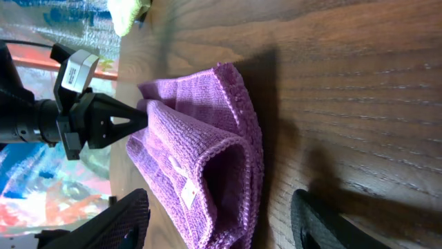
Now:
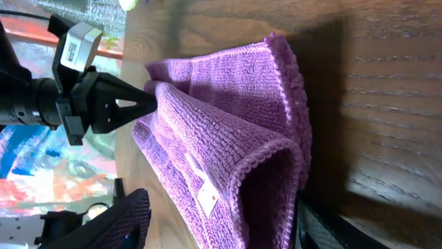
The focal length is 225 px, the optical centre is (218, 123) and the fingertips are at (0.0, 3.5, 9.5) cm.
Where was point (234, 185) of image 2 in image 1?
[198, 170]
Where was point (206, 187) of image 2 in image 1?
[188, 184]
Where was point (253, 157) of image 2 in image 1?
[212, 149]
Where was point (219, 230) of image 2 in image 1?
[196, 217]
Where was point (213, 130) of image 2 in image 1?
[187, 134]
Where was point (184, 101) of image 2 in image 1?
[168, 114]
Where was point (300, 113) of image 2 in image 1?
[247, 118]
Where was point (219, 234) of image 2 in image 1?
[196, 219]
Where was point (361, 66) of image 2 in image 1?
[288, 82]
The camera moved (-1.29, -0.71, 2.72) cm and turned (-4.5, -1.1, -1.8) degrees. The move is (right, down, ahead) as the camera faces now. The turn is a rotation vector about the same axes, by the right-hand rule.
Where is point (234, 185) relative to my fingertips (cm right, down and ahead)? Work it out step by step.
In image 1: (198, 170)
Lens distortion: small
With the camera's turn undone = (198, 170) rotated by (4.5, 1.1, 1.8) degrees = (201, 151)
Shift in y = 151 - 185 = -34 px
Pixels from centre = 151 - 123 = 28 px
Depth = (focal length * move down - pixels from centre * move ahead) / shift = (225 * (-0.71) - 28 * 2.72) / (-34) = (-159.75 - 76.16) / (-34) = -235.91 / (-34) = 6.9 cm
Right of the camera = (x - centre x) * depth / focal length = (234 - 218) * 6.9 / 225 = 0.5 cm
Down from the camera = (y - centre y) * depth / focal length = (185 - 123) * 6.9 / 225 = 1.9 cm
From the fingertips = (right, down, depth) - fingertips = (0.5, 1.9, 6.9) - (0.0, 3.5, 9.5) = (0.5, -1.6, -2.6) cm
Is that point where the fingertips would close? no
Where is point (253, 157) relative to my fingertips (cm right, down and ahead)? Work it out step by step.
In image 1: (212, 149)
Lens distortion: small
With the camera's turn undone = (212, 149) rotated by (4.5, 1.1, 1.8) degrees = (216, 131)
Shift in x = 216 - 253 = -37 px
Pixels from centre = 216 - 218 = -2 px
Depth = (focal length * move right - pixels from centre * move ahead) / shift = (225 * (-1.29) - (-2) * 2.72) / (-37) = (-290.25 - (-5.44)) / (-37) = -284.81 / (-37) = 7.7 cm
Right of the camera = (x - centre x) * depth / focal length = (253 - 218) * 7.7 / 225 = 1.2 cm
Down from the camera = (y - centre y) * depth / focal length = (157 - 123) * 7.7 / 225 = 1.2 cm
From the fingertips = (right, down, depth) - fingertips = (1.2, 1.2, 7.7) - (0.0, 3.5, 9.5) = (1.2, -2.3, -1.8) cm
Is that point where the fingertips would close? no
